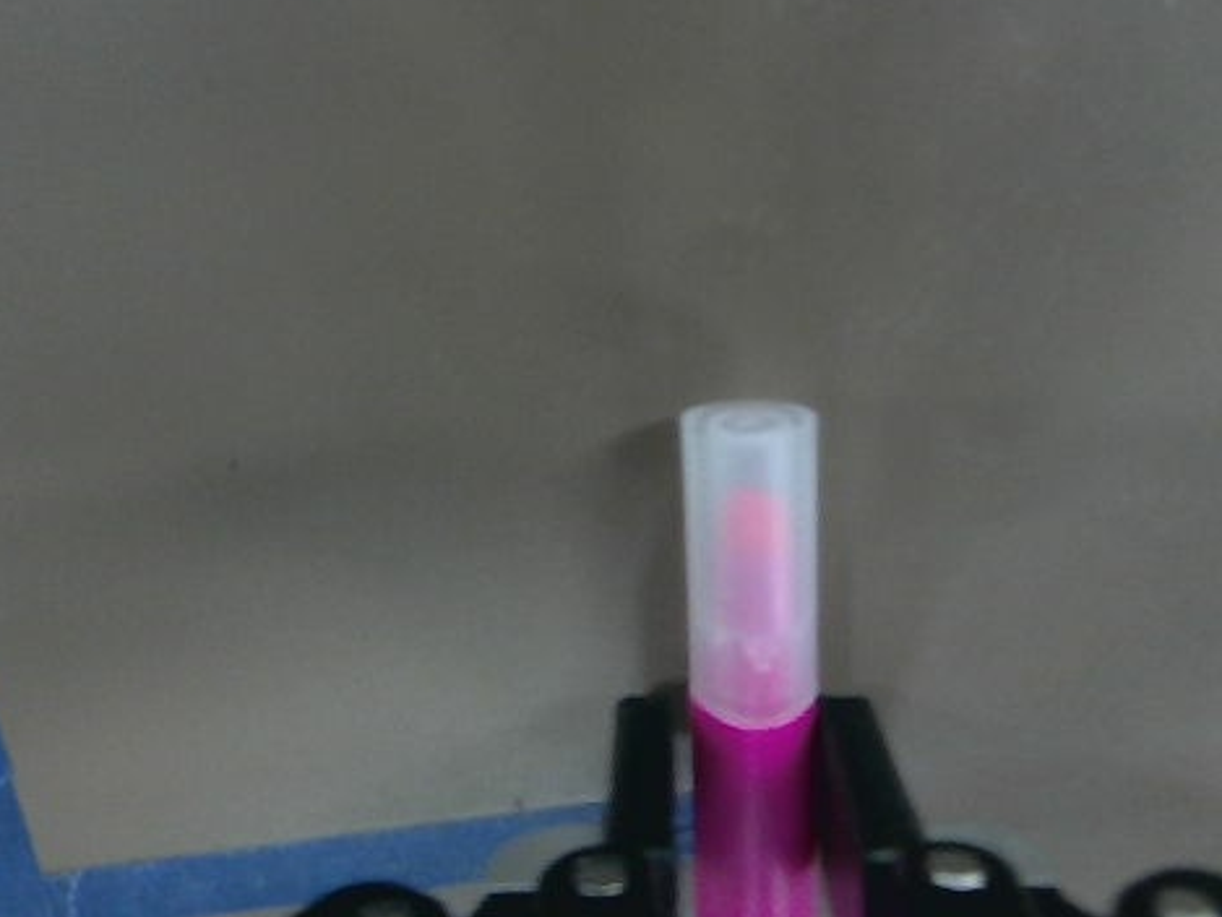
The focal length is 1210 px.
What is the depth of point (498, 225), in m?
0.151
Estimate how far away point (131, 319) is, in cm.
15.8
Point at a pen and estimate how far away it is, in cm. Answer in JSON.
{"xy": [751, 451], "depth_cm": 14.4}
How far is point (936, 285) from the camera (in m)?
0.148
